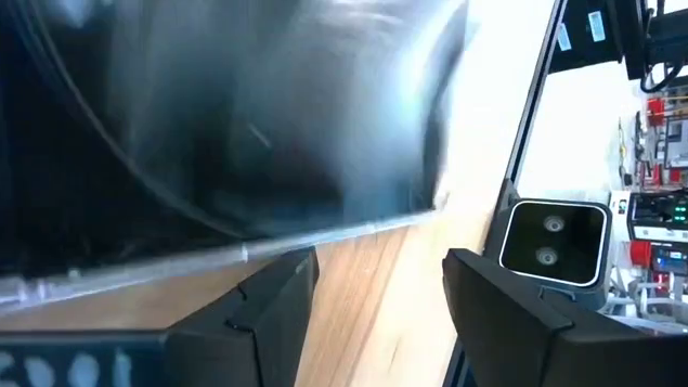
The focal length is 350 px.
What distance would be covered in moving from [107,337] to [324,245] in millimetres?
90

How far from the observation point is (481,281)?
8.0 centimetres

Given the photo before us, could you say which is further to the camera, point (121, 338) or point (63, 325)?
point (63, 325)

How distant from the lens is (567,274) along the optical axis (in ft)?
0.567

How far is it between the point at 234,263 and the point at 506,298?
72 millimetres

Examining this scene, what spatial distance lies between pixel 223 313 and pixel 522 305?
0.183 ft

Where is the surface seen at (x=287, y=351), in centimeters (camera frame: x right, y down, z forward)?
(-1.3, 3.5, 7.7)

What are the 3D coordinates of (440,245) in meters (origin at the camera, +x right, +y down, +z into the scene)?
(0.047, 0.026, 0.171)

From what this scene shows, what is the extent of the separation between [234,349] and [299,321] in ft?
0.121

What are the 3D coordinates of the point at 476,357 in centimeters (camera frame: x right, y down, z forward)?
(3.2, 3.9, 8.3)

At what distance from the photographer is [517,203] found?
0.680ft

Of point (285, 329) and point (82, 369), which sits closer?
point (82, 369)

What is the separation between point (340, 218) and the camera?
12.5cm

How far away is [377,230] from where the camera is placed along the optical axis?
0.453 ft

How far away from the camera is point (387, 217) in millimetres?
142

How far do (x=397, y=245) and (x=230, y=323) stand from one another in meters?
0.099

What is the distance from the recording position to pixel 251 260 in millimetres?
106

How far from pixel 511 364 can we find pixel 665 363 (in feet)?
0.108

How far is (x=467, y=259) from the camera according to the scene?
3.59 inches

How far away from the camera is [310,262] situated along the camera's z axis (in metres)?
0.095
